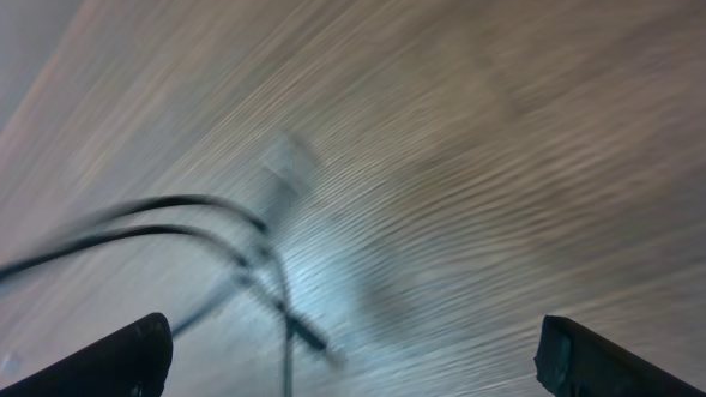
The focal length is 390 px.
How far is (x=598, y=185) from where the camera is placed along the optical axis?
138 mm

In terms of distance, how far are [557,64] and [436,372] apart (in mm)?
135

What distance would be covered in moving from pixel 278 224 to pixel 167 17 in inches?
7.85

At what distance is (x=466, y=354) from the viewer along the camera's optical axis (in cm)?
15.9

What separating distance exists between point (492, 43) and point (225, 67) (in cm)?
17.1

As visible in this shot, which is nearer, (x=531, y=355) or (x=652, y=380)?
(x=652, y=380)

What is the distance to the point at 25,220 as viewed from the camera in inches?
16.25

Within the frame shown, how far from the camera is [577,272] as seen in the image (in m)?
0.140

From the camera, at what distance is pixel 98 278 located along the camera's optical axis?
0.322 m

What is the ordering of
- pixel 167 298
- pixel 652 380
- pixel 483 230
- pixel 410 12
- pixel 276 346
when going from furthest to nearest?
pixel 167 298 > pixel 276 346 > pixel 410 12 > pixel 483 230 > pixel 652 380

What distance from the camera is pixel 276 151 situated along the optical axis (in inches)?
8.84

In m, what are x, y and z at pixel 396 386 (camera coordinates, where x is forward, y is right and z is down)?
(0.175, 0.020, 0.085)

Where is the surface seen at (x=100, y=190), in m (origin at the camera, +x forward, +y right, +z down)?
(0.332, -0.214, -0.007)

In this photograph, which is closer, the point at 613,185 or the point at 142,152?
the point at 613,185

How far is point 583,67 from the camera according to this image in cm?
14.3

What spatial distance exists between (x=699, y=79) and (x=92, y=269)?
403 mm

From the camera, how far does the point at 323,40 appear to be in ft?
0.695

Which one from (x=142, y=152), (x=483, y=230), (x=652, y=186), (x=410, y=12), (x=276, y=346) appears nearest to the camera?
(x=652, y=186)

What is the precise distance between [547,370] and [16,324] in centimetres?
50.8

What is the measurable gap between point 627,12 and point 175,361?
12.05 inches

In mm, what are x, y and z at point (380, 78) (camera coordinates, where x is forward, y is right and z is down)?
(190, 14, -59)

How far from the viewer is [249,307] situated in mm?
227

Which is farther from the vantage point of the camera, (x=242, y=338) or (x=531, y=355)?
(x=242, y=338)
